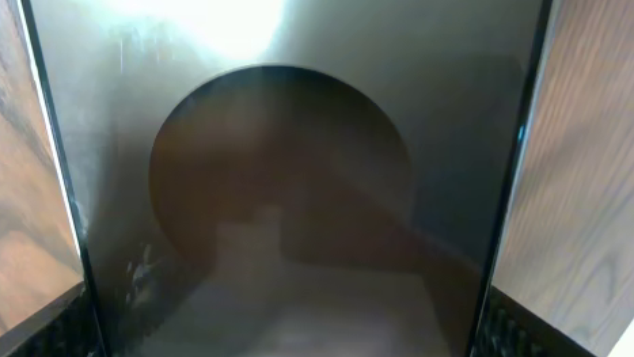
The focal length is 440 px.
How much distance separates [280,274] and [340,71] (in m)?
0.042

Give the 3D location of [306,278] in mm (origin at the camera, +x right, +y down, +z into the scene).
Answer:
(-2, 20, 90)

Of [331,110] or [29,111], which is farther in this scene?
[29,111]

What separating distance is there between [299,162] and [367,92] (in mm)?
17

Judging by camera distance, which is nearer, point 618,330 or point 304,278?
point 304,278

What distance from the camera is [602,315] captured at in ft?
1.782

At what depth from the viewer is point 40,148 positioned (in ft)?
0.672

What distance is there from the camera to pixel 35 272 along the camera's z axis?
252 millimetres

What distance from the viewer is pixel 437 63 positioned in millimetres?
71

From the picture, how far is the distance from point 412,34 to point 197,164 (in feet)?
0.141

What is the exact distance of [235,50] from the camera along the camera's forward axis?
0.070m

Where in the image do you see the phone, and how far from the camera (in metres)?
(295, 179), 0.081 metres

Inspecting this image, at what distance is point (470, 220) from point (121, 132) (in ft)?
0.216

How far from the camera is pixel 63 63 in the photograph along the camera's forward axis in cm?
7.0

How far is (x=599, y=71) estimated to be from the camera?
28.2cm

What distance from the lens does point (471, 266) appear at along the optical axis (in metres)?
0.090

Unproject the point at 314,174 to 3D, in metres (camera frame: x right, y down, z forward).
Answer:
(-0.001, -0.001, 0.080)

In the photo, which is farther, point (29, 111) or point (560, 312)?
point (560, 312)
